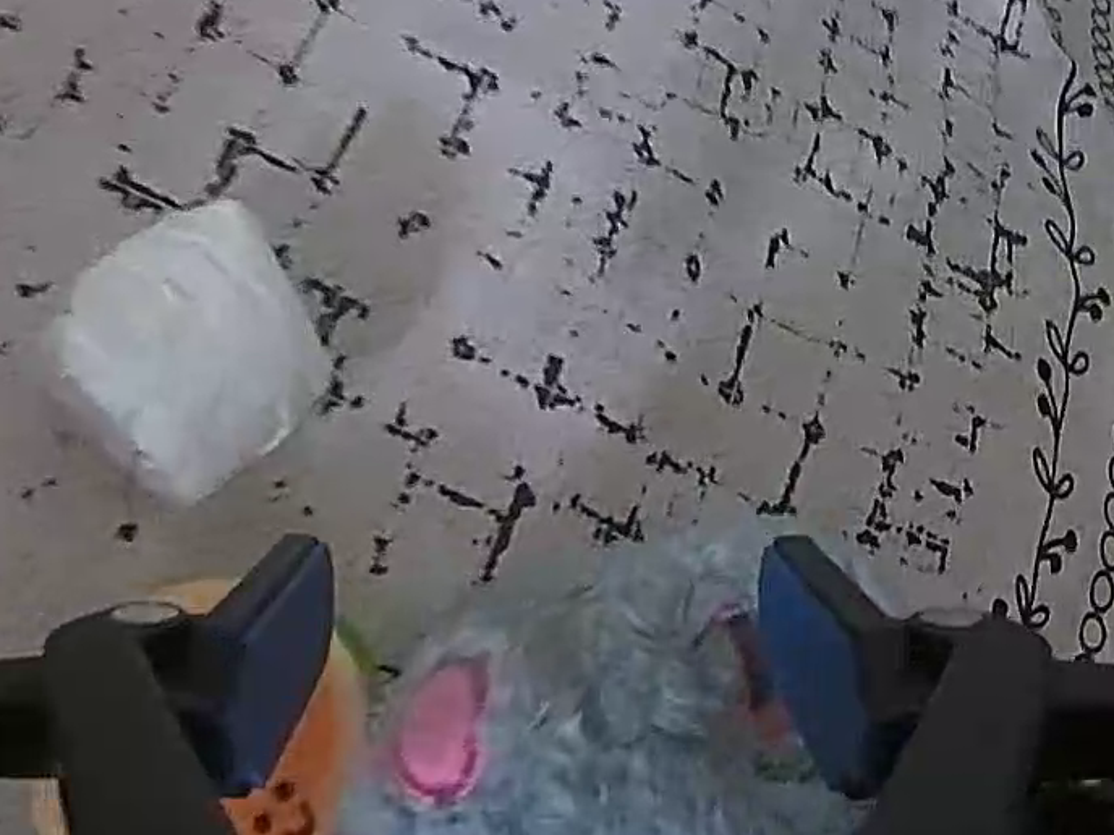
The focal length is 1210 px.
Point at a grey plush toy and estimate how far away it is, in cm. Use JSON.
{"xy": [604, 732], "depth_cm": 14.6}
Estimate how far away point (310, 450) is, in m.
0.213
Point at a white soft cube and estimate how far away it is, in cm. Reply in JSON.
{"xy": [190, 358], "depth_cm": 18.5}
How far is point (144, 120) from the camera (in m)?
0.235
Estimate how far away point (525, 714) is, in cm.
14.5
